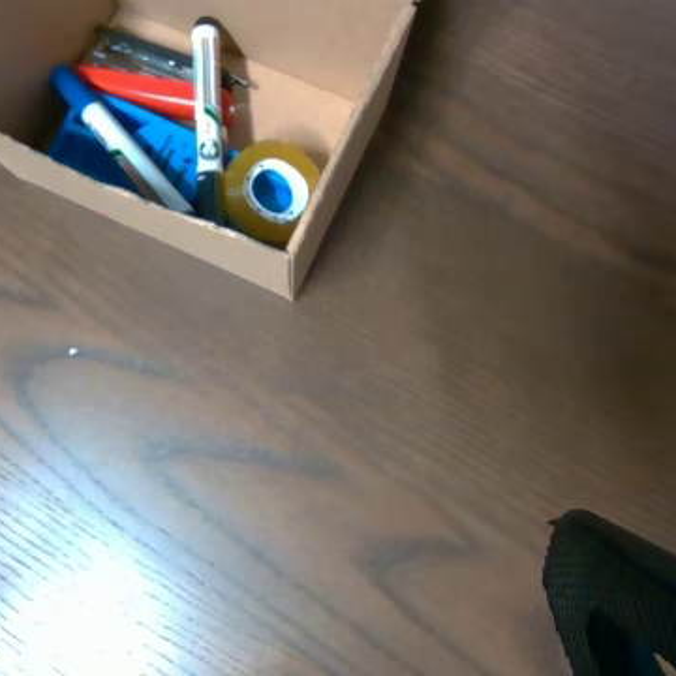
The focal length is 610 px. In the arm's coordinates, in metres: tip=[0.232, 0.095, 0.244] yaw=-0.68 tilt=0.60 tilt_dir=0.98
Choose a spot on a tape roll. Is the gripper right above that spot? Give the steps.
Tape roll: pixel (273, 175)
Going straight down, the gripper lands at: (281, 473)
Gap right in the image ≈ -0.004 m
Gap up in the image ≈ 0.161 m
Image right, in the arm's axes = (cos(yaw), sin(yaw)) = (cos(-0.68), sin(-0.68)) = (0.778, -0.629)
Image up, in the arm's axes = (-sin(yaw), cos(yaw)) = (0.629, 0.778)
Move = gap right × image right + gap up × image up = -0.004 × (0.778, -0.629) + 0.161 × (0.629, 0.778) = (0.098, 0.128) m
Goal = tip + move = (0.232, 0.095) + (0.098, 0.128) = (0.330, 0.223) m
Distance to move = √(0.098² + 0.128²) = 0.161 m
Lined up (within 0.02 m)? 0.161 ≥ 0.02, so no
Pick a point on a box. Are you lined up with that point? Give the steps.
Box: pixel (310, 47)
Going straight down, the gripper lands at: (281, 473)
Gap right in the image ≈ 0.017 m
Gap up in the image ≈ 0.236 m
Image right, in the arm's axes = (cos(yaw), sin(yaw)) = (cos(-0.68), sin(-0.68)) = (0.778, -0.629)
Image up, in the arm's axes = (-sin(yaw), cos(yaw)) = (0.629, 0.778)
Move = gap right × image right + gap up × image up = 0.017 × (0.778, -0.629) + 0.236 × (0.629, 0.778) = (0.162, 0.173) m
Goal = tip + move = (0.232, 0.095) + (0.162, 0.173) = (0.394, 0.268) m
Distance to move = √(0.162² + 0.173²) = 0.237 m
Lined up (within 0.02 m)? 0.237 ≥ 0.02, so no
